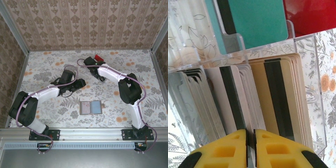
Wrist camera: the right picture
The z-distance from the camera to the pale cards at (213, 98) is 108 mm.
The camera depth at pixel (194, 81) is 99 mm.
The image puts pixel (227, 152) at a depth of 72 mm.
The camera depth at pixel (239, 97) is 90 mm.
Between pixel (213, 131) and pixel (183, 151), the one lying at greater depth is pixel (183, 151).
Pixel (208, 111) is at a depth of 107 mm.
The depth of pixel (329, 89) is 333 mm.
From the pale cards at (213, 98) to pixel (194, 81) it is 20 mm.
